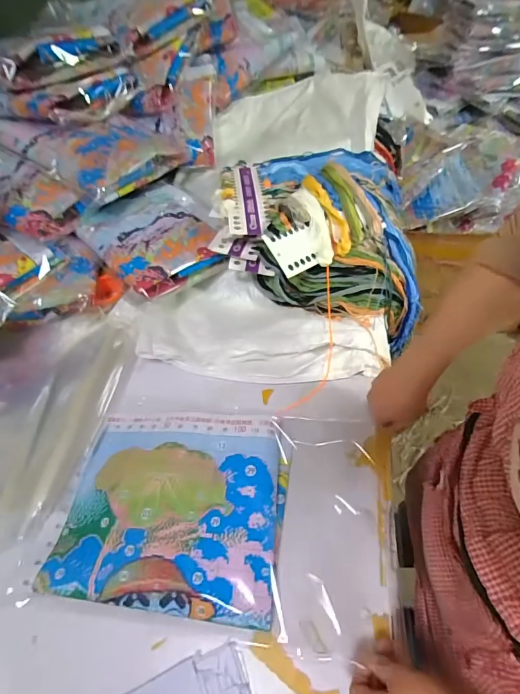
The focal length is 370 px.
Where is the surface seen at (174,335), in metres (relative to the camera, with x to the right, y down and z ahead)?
(-0.154, -0.020, 0.669)

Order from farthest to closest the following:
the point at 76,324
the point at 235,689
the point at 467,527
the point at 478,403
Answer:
the point at 76,324, the point at 235,689, the point at 478,403, the point at 467,527

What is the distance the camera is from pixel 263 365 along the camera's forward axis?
2.100ft

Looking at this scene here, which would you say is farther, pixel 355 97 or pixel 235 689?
pixel 355 97

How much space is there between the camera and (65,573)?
18.38 inches

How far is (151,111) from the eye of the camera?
0.866m

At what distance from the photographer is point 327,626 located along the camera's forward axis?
439 millimetres

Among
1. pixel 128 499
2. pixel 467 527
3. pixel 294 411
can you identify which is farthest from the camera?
pixel 294 411

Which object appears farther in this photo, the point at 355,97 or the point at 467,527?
the point at 355,97

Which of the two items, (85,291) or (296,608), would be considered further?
(85,291)

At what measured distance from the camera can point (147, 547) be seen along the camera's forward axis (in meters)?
0.464

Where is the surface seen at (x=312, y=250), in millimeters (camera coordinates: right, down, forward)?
(92, -167, 641)

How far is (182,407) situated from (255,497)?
0.659 ft

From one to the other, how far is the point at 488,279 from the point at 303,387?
316 mm

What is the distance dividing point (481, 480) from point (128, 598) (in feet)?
1.359

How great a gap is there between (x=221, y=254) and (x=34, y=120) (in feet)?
1.507

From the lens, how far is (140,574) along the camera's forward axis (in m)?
0.448

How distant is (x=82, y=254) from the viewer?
75.3 centimetres

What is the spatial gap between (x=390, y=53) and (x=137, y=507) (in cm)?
210.5

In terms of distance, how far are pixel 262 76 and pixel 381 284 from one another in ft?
2.513

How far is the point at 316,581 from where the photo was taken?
0.464 meters

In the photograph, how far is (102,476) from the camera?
0.541 m

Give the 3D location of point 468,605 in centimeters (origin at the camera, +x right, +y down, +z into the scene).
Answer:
(19.7, 24.4, 35.0)
